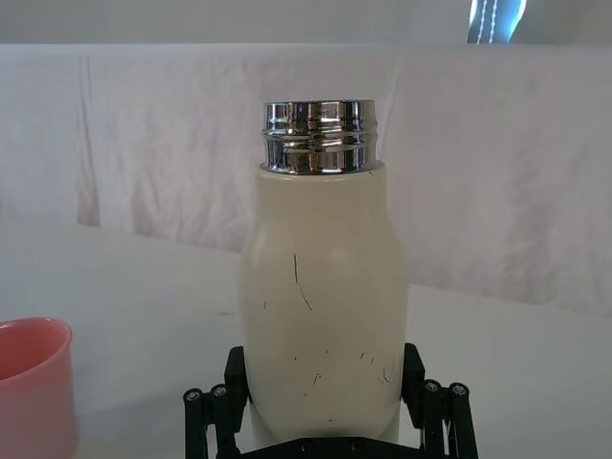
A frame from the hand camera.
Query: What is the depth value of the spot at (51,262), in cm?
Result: The spot at (51,262) sits 54.1 centimeters from the camera.
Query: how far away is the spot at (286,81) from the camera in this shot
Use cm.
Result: Measured from the camera, the spot at (286,81) is 55.6 centimeters away.
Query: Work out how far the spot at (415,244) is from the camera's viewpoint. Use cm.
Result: The spot at (415,244) appears at a camera distance of 56.0 centimeters.
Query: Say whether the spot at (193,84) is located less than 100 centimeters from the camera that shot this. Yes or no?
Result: yes
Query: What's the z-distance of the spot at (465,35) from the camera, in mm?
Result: Measured from the camera, the spot at (465,35) is 669 millimeters away.
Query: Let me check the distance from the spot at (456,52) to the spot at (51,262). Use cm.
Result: The spot at (456,52) and the spot at (51,262) are 62.1 centimeters apart.
